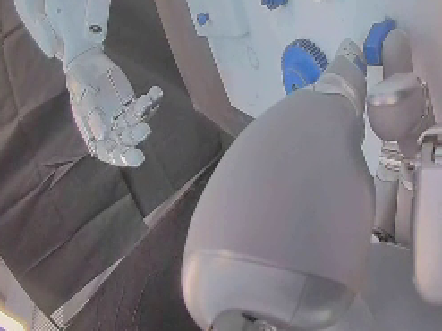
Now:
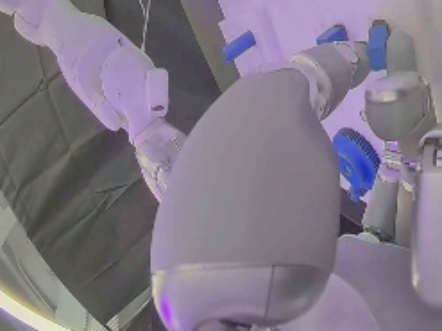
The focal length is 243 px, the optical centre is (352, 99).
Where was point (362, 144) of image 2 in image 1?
[312, 55]
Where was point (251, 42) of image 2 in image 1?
out of view
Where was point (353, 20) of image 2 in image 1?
out of view
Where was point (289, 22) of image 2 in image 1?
out of view
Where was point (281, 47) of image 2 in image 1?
out of view
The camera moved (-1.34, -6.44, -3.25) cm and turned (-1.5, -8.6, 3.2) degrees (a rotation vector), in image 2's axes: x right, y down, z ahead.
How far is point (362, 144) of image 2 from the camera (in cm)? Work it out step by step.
Match in image 1: (312, 55)
Lens distortion: too large to triangulate
Estimated depth ≈ 22.2 cm
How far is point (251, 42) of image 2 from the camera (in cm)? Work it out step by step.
Match in image 1: out of view, so can't triangulate
Estimated depth ≈ 25.8 cm
